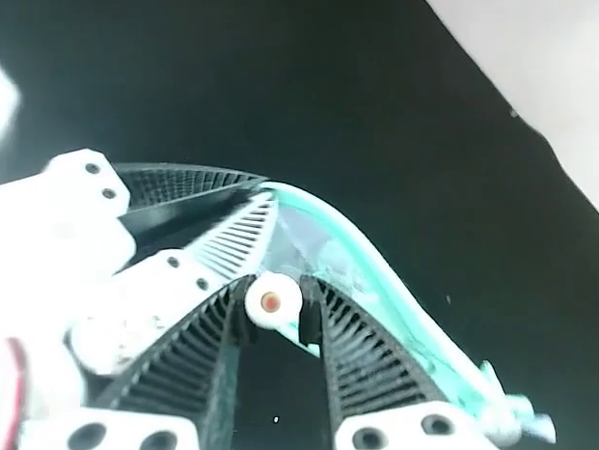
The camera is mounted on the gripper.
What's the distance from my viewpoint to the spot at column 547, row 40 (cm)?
41.3
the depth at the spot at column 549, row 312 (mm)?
375
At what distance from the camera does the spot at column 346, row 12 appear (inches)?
20.1
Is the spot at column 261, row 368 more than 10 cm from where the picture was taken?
Yes
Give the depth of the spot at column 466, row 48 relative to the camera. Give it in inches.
19.9
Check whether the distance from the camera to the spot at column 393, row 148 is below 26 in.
Yes
